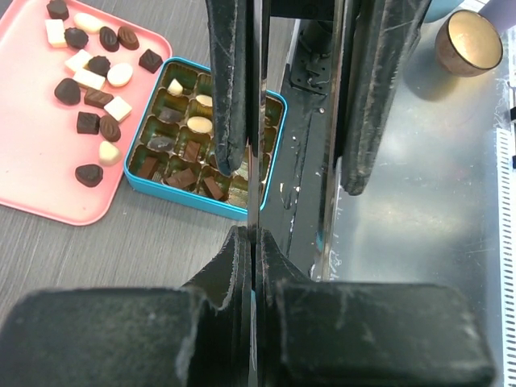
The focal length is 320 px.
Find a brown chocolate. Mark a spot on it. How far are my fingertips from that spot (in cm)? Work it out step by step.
Where the fingertips would meet: at (251, 234), depth ~ 14.9 cm
Brown chocolate: at (97, 98), depth ~ 42.8 cm
Forward = object depth - fingertip depth = 42.8 - 14.9 = 27.9 cm
Right of the fingertips ~ -21.6 cm
Down from the fingertips ~ -15.0 cm
Total distance = sqrt(forward**2 + right**2 + down**2) = sqrt(27.9**2 + (-21.6)**2 + (-15.0)**2) = 38.3 cm
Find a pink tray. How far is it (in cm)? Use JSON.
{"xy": [42, 147], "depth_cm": 40.6}
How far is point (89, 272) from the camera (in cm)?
39.0
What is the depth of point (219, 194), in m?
0.44
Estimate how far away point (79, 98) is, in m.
0.43
